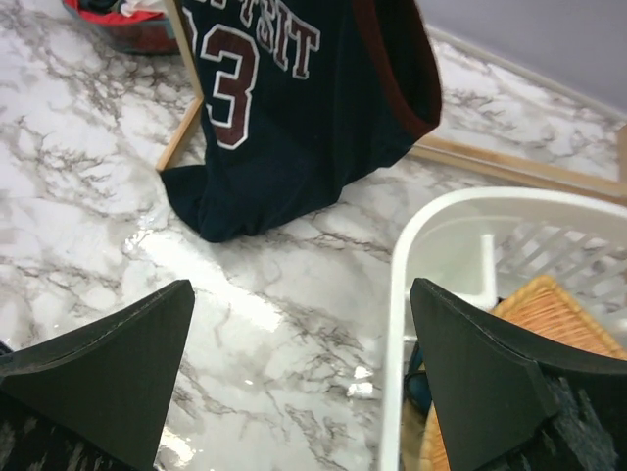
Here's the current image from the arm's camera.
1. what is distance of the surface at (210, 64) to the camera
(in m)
0.364m
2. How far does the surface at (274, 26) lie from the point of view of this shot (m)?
0.317m
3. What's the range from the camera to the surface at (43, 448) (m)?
0.069m
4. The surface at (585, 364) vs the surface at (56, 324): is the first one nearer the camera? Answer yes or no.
yes
